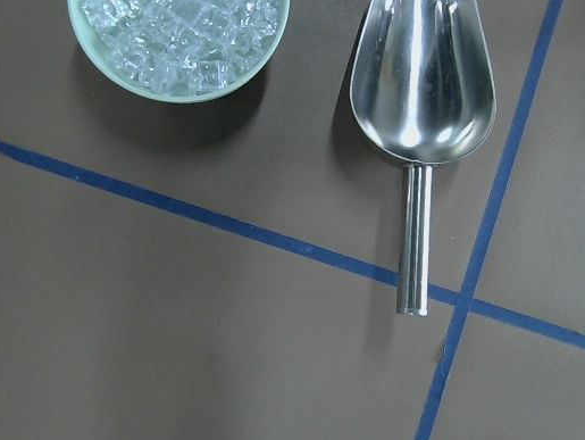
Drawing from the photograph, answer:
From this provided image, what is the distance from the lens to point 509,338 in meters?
0.379

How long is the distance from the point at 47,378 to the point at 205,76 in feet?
0.755

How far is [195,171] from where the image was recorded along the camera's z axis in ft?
1.225

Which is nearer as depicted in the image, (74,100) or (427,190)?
(427,190)

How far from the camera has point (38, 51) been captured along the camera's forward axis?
371mm

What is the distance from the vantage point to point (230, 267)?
0.373 m

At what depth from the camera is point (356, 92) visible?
34.7cm

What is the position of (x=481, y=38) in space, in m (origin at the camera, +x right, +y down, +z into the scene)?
(0.130, -0.125, 0.353)

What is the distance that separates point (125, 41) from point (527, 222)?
1.006ft

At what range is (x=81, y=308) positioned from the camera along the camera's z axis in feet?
1.207

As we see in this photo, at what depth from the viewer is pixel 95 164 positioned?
37.1 cm

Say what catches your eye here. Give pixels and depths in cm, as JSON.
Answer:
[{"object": "scoop", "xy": [423, 85], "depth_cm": 35.4}, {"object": "ice bowl", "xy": [178, 94], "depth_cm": 33.1}]

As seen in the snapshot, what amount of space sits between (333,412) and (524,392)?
0.138m

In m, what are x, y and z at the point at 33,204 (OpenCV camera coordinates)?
(-0.179, -0.011, 0.368)

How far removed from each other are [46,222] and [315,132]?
19.8 centimetres

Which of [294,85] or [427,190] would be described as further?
[294,85]

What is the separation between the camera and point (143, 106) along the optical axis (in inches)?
14.69
